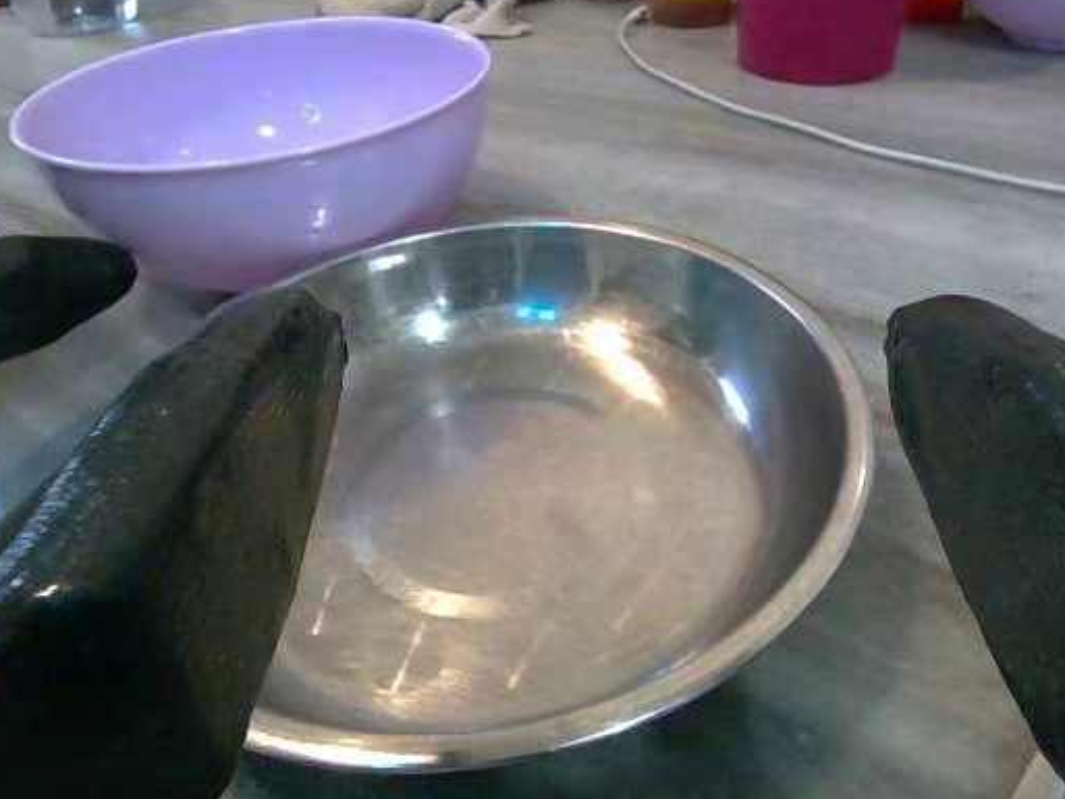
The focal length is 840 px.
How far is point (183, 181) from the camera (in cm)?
20.9
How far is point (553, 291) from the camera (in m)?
0.23
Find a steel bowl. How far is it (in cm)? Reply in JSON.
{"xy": [601, 463], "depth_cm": 19.7}
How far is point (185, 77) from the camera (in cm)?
31.5
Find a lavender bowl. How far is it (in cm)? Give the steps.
Position in the image: (223, 194)
Edges: (61, 197), (485, 103)
Size in pixels = sqrt((485 - 61)**2 + (197 - 103)**2) = 434 px
Real size ~ 11.9 cm
Distance from the camera = focal length * real size / size in pixels = 840 * 11.9 / 434 = 23.0 cm
